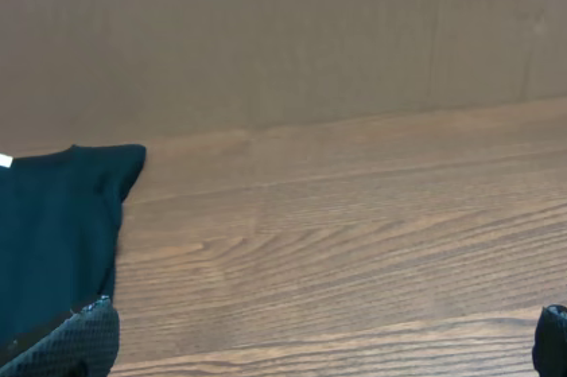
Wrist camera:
Please estimate how far the black garment at 10,230 lies ahead of the gripper tips along its pointing axis. (in cm) 25.0 centimetres
The black garment at 10,230, left or right of the fingertips, and how much in cm? 28.5 centimetres to the left
